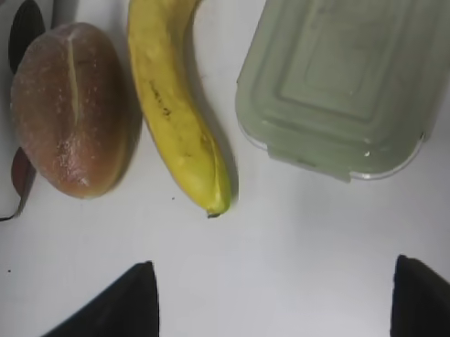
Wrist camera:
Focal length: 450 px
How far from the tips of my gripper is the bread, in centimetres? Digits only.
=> 20.5
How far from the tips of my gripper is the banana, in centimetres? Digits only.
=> 22.4
